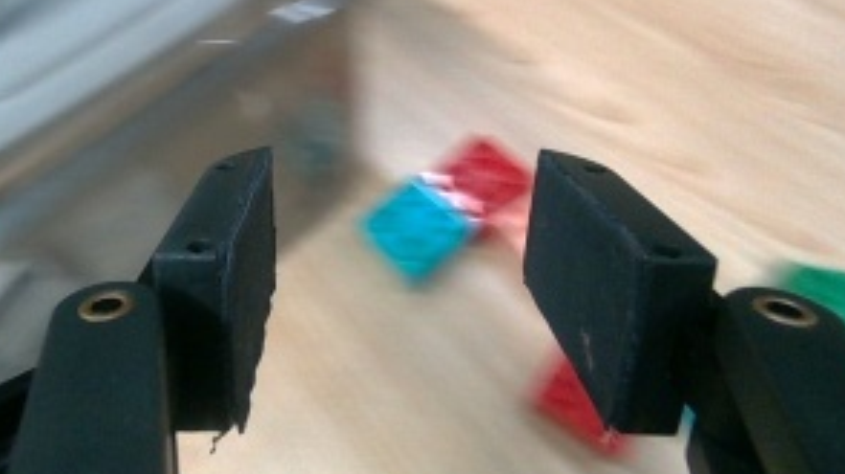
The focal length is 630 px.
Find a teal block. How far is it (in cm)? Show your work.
Pixel: (415, 228)
Edges: (388, 198), (447, 257)
Apparent span = sqrt((447 - 388)^2 + (257 - 198)^2) = 83 px
Physical span ≈ 3.2 cm
Depth = focal length * physical span / apparent span = 630 * 3.2 / 83 = 24.3 cm
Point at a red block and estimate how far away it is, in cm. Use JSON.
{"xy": [559, 400], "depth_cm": 19.9}
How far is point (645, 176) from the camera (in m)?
0.256
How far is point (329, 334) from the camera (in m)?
0.241
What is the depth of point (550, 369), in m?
0.203
